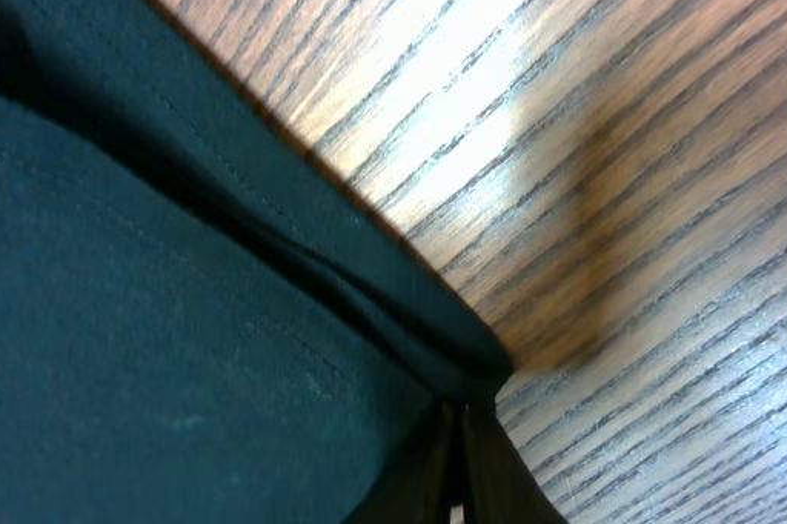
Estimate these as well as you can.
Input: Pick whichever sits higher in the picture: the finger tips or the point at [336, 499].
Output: the finger tips
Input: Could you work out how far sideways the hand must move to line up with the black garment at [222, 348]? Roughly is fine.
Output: left: 5 cm
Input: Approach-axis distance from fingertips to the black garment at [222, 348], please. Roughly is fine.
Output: ~2 cm
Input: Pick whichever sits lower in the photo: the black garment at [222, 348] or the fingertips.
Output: the fingertips
